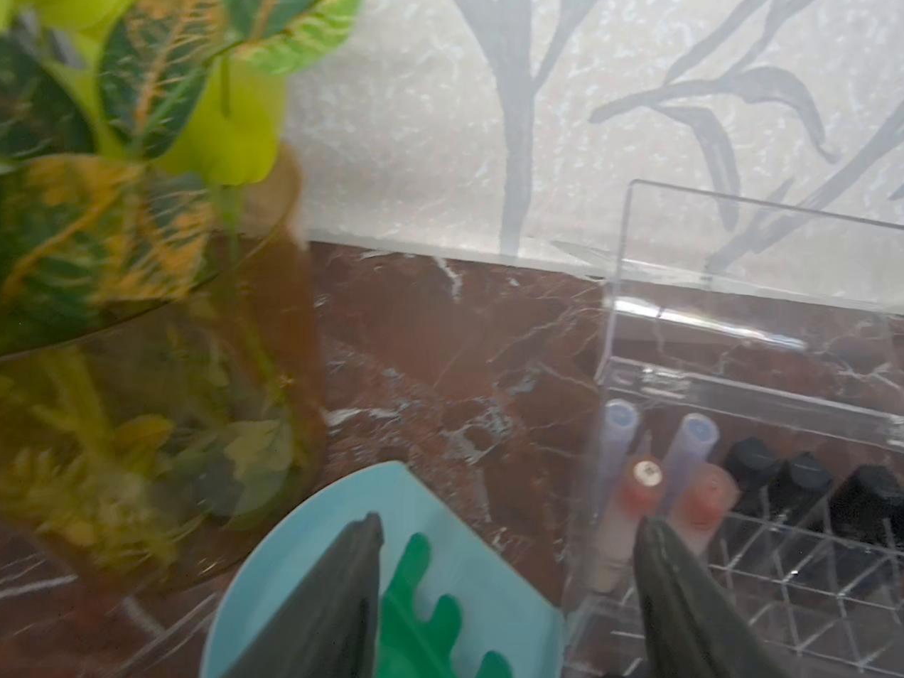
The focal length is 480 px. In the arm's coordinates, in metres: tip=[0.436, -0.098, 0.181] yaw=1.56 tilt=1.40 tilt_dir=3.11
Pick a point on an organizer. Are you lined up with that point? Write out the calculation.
Organizer: pixel (895, 619)
Going straight down, the gripper lands: below the picture
Offset right in the picture ≈ 0.226 m
Offset up in the picture ≈ 0.053 m
Picture right, in the arm's axes = (cos(yaw), sin(yaw)) = (cos(1.56), sin(1.56)) = (0.011, 1.000)
Picture up, in the arm's axes = (-sin(yaw), cos(yaw)) = (-1.000, 0.011)
Move = offset right * picture right + offset up * picture up = 0.226 * (0.011, 1.000) + 0.053 * (-1.000, 0.011) = (-0.051, 0.227) m
Goal = tip + move = (0.436, -0.098) + (-0.051, 0.227) = (0.385, 0.129) m
Length of the move = sqrt((-0.051)^2 + 0.227^2) = 0.233 m
Lined up (within 0.02 m)? 0.233 >= 0.02, so no
